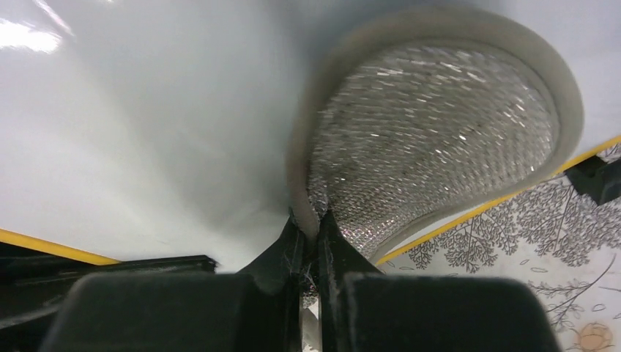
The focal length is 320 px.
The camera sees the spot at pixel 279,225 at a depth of 15.6 cm.
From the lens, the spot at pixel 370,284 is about 3.3 cm away.
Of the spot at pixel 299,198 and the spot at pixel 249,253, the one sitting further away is the spot at pixel 249,253.
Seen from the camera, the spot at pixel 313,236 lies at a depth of 11.3 cm.
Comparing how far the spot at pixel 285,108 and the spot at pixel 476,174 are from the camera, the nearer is the spot at pixel 285,108.
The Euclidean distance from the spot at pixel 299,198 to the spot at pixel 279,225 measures 3.5 cm.
